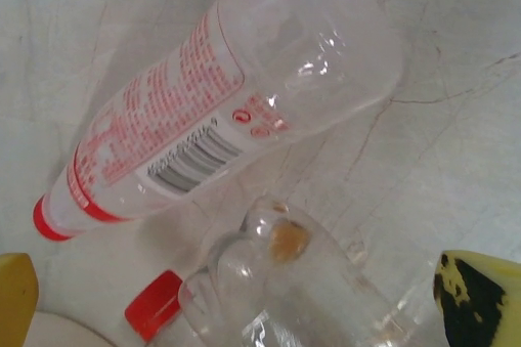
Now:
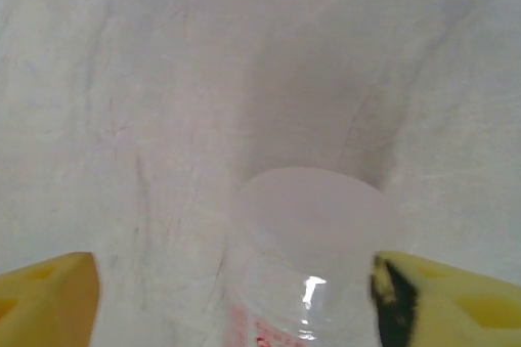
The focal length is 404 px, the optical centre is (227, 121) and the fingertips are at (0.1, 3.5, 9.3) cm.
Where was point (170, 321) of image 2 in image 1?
[55, 124]
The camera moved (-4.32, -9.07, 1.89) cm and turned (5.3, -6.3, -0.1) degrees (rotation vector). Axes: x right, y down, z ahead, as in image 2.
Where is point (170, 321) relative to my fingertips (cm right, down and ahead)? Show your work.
In image 1: (55, 124)
Lens distortion: small
Corrected for the turn = (55, 124) rotated by (-5.3, 6.3, 0.1) degrees = (105, 160)
Disparity in y = 160 − 321 = -161 px
Pixels from centre = 160 − 121 = 39 px
Depth = (focal length × move down − pixels from centre × move ahead) / disparity = (404 × (-9.07) − 39 × 1.89) / (-161) = (-3664.28 − 73.71) / (-161) = -3737.99 / (-161) = 23.2 cm
Right of the camera = (x − centre x) × depth / focal length = (170 − 227) × 23.2 / 404 = -3.3 cm
Down from the camera = (y − centre y) × depth / focal length = (321 − 121) × 23.2 / 404 = 11.5 cm
From the fingertips = (right, down, depth) − fingertips = (-3.3, 11.5, 23.2) − (0.1, 3.5, 9.3) = (-3.4, 8.0, 13.9) cm
Would the fingertips close on that exact spot? no
